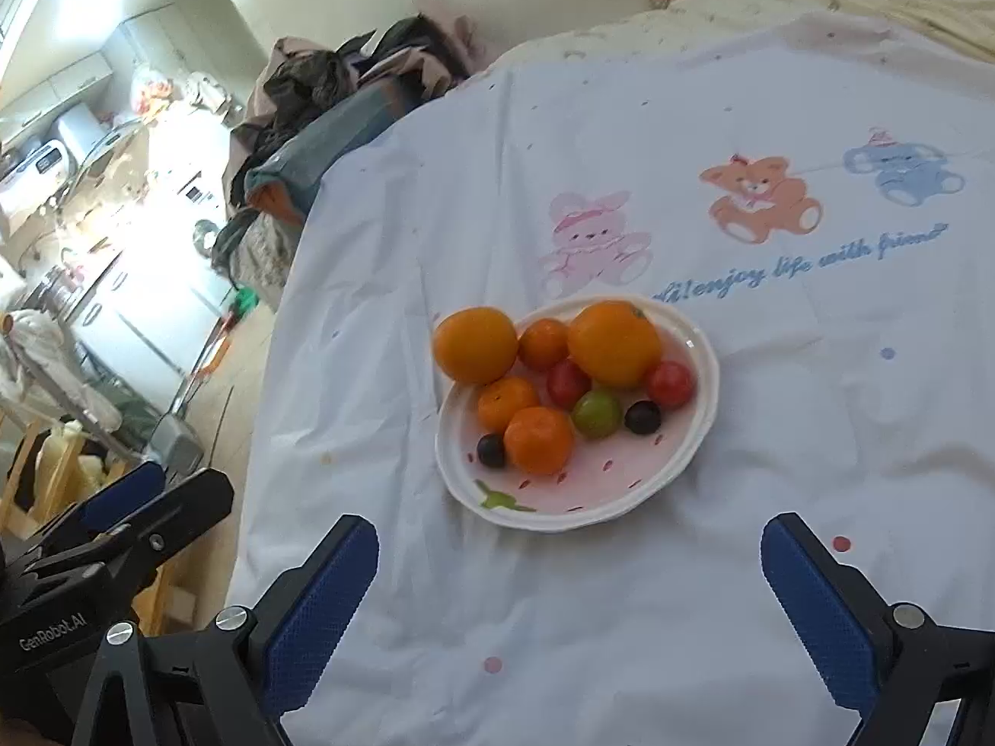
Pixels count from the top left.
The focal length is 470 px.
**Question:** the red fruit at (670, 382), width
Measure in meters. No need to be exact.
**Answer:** 0.03

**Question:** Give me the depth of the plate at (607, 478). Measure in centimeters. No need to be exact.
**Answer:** 29

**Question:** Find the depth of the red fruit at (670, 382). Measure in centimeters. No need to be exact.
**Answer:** 29

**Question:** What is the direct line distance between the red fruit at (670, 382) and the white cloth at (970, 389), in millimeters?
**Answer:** 200

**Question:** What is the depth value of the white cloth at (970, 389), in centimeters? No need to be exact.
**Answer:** 21

